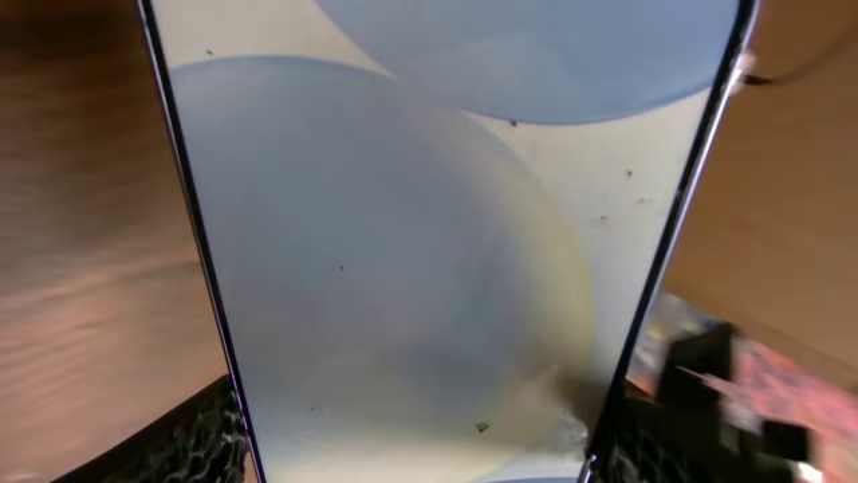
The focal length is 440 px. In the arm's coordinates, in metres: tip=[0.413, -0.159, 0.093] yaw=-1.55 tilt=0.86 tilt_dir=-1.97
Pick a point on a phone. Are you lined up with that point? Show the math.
Phone: at (443, 148)
Going straight down, the gripper lands at: (425, 396)
Error right in the image ≈ 0.007 m
Error up in the image ≈ 0.058 m
Image right, in the arm's axes = (cos(yaw), sin(yaw)) = (cos(-1.55), sin(-1.55)) = (0.021, -1.000)
Image up, in the arm's axes = (-sin(yaw), cos(yaw)) = (1.000, 0.021)
Move = error right × image right + error up × image up = 0.007 × (0.021, -1.000) + 0.058 × (1.000, 0.021) = (0.058, -0.006) m
Goal = tip + move = (0.413, -0.159) + (0.058, -0.006) = (0.471, -0.165) m
Distance to move = √(0.058² + (-0.006)²) = 0.058 m
Lined up (within 0.02 m)? 0.058 ≥ 0.02, so no
